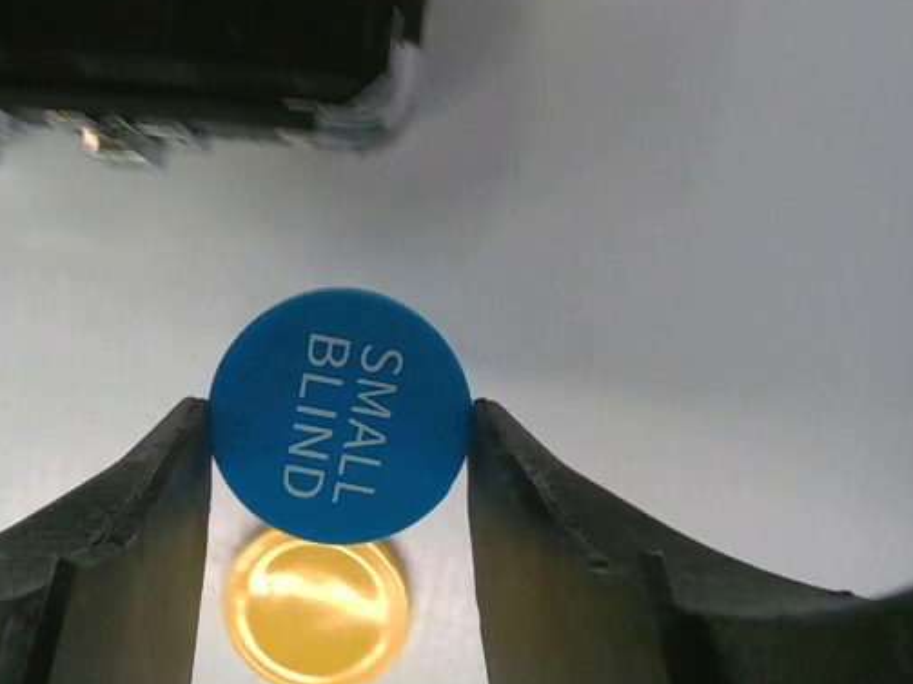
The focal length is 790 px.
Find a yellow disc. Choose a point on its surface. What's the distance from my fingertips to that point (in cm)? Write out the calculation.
Where the fingertips would meet: at (344, 414), depth: about 14.9 cm
Yellow disc: at (316, 601), depth: about 20.8 cm
Forward = object depth - fingertip depth = 20.8 - 14.9 = 5.9 cm
Right of the fingertips: about -0.8 cm
Down from the fingertips: about 5.7 cm
Straight-line distance = sqrt(forward^2 + right^2 + down^2) = sqrt(5.9^2 + (-0.8)^2 + 5.7^2) = 8.2 cm
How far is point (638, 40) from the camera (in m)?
0.187
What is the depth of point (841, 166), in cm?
18.8
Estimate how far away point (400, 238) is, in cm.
19.8
